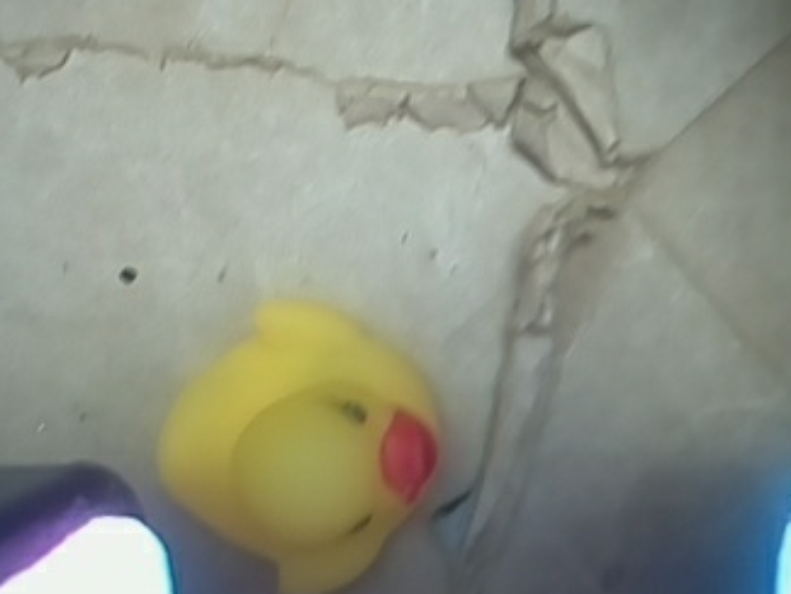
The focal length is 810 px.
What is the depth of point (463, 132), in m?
0.112
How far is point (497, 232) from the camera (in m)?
0.112
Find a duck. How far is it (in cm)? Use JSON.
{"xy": [298, 446], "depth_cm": 8.7}
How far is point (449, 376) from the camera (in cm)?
11.0
